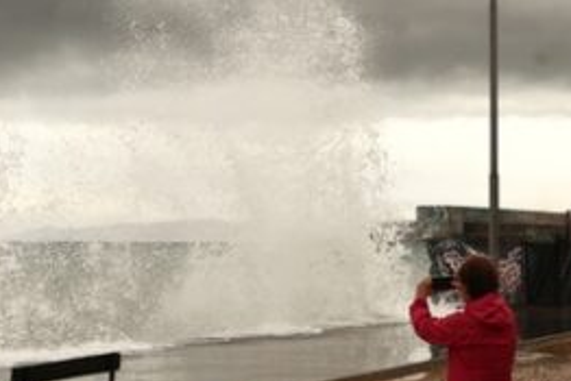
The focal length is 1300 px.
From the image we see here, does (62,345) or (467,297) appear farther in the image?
(62,345)

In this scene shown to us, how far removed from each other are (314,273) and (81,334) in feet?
31.5

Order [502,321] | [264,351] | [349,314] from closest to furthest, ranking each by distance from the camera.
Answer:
[502,321] < [264,351] < [349,314]

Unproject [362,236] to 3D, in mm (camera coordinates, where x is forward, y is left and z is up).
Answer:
(46485, -2750, -1640)

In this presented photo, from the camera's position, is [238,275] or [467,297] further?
[238,275]

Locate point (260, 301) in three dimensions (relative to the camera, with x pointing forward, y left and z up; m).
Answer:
(45.17, 0.88, -3.88)

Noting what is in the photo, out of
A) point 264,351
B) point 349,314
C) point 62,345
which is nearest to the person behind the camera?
point 264,351

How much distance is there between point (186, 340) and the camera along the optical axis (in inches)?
1351

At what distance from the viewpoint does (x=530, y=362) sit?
780 inches

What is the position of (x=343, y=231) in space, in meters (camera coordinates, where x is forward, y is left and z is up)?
(46.32, -2.04, -1.48)

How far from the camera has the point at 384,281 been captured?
159ft

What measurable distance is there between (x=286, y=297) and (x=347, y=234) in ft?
11.0

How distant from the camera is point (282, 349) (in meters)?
29.6

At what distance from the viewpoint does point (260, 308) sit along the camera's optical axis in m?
44.7

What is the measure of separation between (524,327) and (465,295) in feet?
84.7

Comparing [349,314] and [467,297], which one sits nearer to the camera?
[467,297]

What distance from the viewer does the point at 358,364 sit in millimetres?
24480

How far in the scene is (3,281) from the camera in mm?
65103

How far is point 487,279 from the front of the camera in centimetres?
682

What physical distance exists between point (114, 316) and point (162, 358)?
20.2m

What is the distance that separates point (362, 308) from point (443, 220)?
5.94 meters

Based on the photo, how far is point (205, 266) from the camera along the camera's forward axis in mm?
46906

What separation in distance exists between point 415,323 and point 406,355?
1946 centimetres
